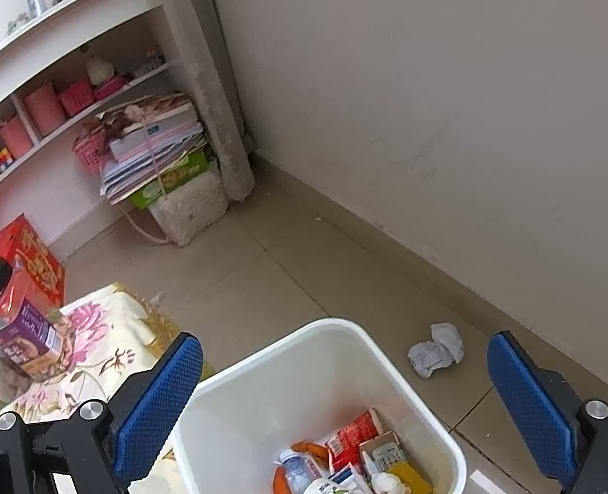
| depth reading for pixel (522,8) | 0.216 m |
| measured depth of pixel (534,89) | 0.260 m |
| pixel (396,246) camera distance | 0.656 m |
| distance from camera to pixel (230,276) | 0.844 m |
